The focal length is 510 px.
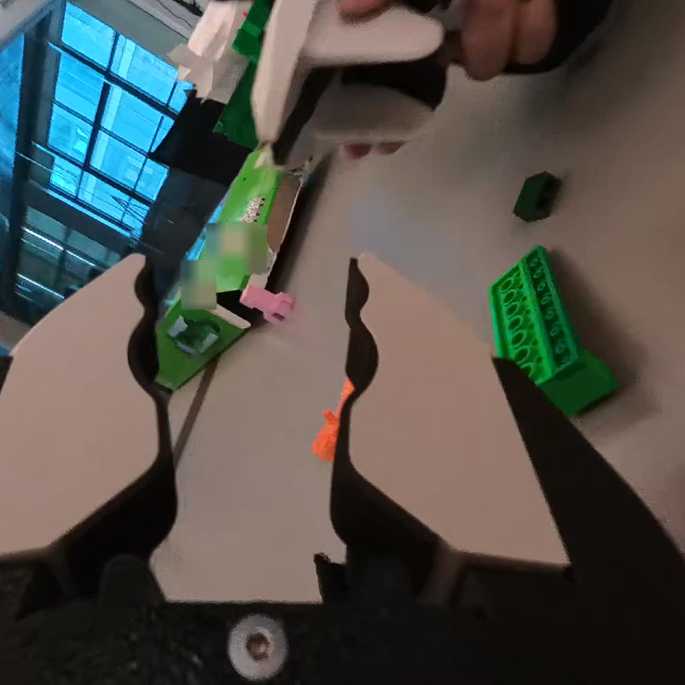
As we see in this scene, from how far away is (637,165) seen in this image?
0.581ft

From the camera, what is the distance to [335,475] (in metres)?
0.081

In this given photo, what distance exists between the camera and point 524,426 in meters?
0.087

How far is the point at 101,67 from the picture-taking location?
423.5 cm

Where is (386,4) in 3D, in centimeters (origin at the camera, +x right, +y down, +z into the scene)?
(1.4, -12.2, 17.7)

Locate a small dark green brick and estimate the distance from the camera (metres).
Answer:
(537, 196), 0.198 metres

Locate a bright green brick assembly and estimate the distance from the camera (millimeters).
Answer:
[544, 339], 157 millimeters

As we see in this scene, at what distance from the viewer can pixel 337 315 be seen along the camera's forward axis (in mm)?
327

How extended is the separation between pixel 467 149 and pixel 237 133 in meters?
0.529

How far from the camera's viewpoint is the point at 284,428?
12.47 inches

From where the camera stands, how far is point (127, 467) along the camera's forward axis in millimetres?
69

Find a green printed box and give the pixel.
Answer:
(236, 214)

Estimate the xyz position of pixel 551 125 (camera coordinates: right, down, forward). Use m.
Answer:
(0.086, -0.094, 0.227)

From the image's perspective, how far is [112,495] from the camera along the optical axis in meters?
0.065
